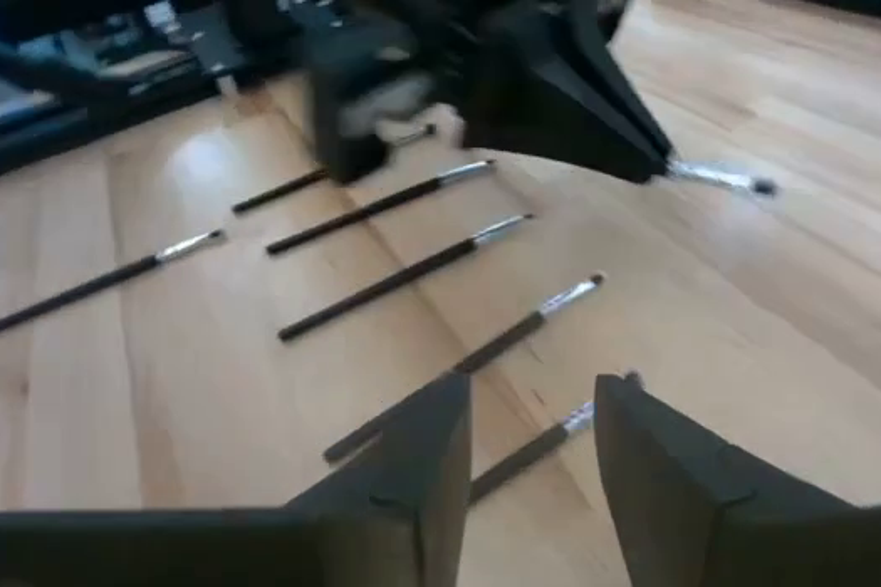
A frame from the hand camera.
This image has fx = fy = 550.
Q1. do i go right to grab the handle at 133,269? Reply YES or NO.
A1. NO

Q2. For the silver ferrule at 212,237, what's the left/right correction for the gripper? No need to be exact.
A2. 17 cm left

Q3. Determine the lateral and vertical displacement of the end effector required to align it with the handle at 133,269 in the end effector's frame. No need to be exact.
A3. 21 cm left / 3 cm down

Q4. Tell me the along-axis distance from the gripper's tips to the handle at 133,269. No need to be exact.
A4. 20 cm

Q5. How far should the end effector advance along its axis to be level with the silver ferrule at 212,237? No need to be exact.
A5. 22 cm

